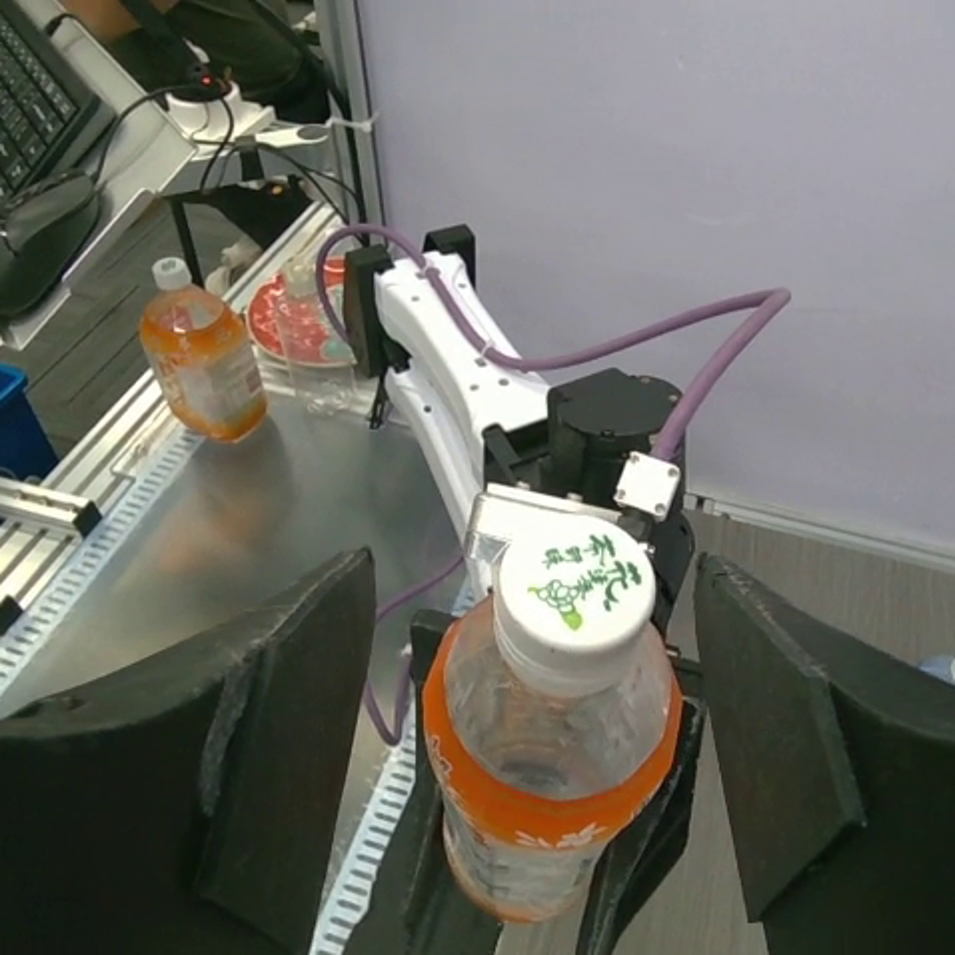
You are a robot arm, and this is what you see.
Please state whether the orange bottle at (194, 336) is down or up from the orange-drink bottle at (550, 694) in the image frame. up
Is the orange-drink bottle at (550, 694) farther from or closer to the camera than the orange bottle at (194, 336)? State which. closer
Which direction, right or left, gets the orange-drink bottle at (550, 694) over to the orange bottle at (194, 336)? left
Is the width of the orange bottle at (194, 336) over 6 cm? Yes.
